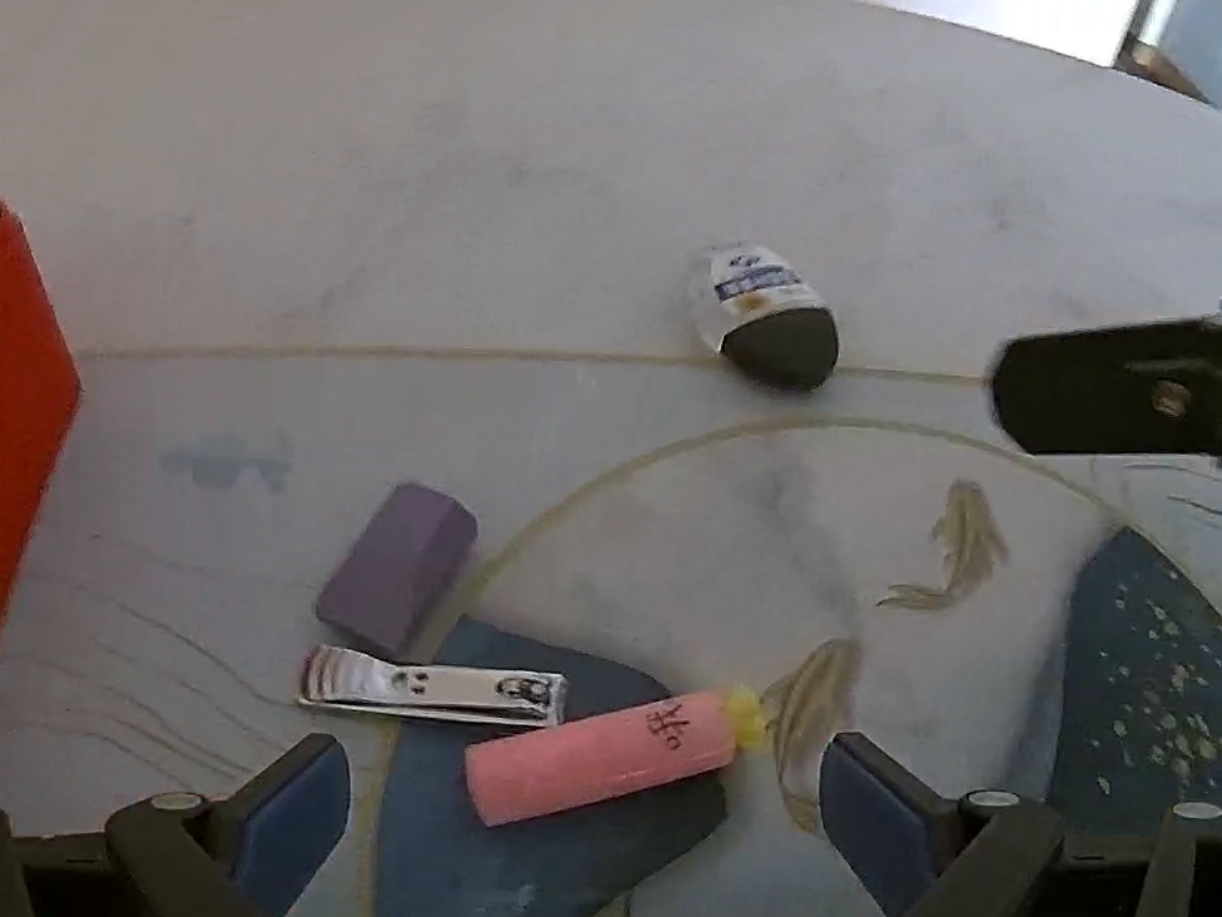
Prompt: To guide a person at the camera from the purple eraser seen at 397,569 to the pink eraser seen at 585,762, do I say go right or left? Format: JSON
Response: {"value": "right"}

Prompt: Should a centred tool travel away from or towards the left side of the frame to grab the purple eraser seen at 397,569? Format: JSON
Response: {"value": "towards"}

